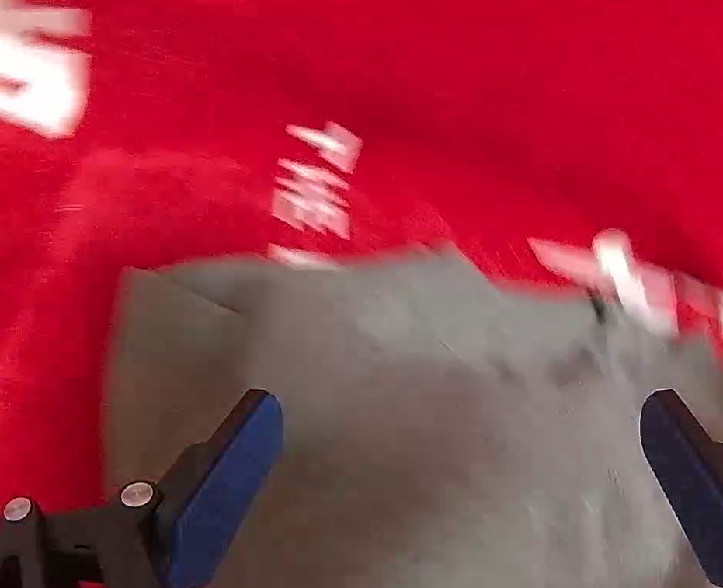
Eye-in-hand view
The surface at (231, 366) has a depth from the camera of 17.5 centimeters.
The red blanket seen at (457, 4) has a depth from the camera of 22.3 centimeters.
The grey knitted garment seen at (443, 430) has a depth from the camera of 19.1 centimeters.
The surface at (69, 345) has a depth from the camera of 17.6 centimeters.
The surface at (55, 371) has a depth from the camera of 16.7 centimeters.
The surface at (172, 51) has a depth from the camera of 24.6 centimeters.
